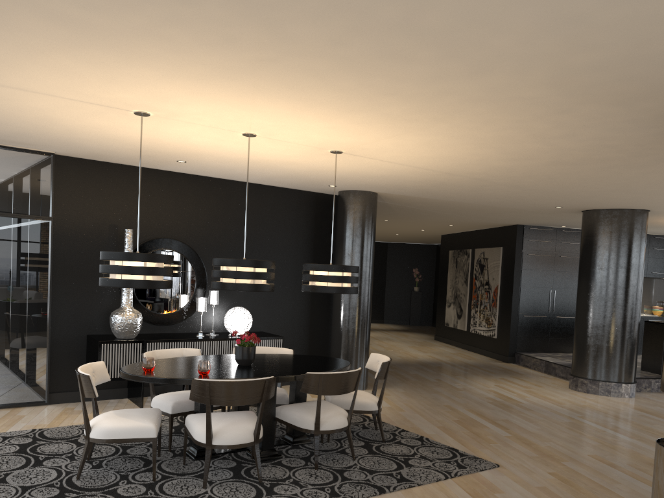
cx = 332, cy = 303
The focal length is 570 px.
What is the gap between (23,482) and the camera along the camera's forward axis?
4.03 m

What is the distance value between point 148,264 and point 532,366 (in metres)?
8.39

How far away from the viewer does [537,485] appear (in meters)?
4.55

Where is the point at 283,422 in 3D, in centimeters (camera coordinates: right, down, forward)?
(-41, 100, 484)

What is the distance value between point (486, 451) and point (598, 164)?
288 centimetres

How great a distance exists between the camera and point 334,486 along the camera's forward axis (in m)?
4.26

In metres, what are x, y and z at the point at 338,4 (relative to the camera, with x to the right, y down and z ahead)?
(0.03, -1.27, 2.43)

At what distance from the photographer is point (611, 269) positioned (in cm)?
833

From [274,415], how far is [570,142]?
10.8 ft

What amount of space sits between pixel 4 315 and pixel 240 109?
3.70m

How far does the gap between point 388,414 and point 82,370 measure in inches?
141

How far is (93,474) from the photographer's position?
4.26 meters

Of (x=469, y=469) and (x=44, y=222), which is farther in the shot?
(x=44, y=222)

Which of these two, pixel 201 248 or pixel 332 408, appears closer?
pixel 332 408

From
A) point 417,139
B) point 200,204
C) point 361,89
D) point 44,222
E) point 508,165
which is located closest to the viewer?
point 361,89

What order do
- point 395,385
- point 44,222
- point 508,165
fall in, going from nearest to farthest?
point 508,165
point 44,222
point 395,385

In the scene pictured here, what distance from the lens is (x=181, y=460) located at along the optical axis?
15.3 ft

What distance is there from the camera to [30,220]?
6.09m

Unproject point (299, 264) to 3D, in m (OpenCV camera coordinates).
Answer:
(-0.45, -0.55, 8.03)

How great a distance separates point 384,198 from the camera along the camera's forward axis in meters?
8.38

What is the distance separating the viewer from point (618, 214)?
827 cm

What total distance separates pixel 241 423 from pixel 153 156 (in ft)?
10.6

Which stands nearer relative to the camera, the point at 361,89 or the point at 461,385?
the point at 361,89
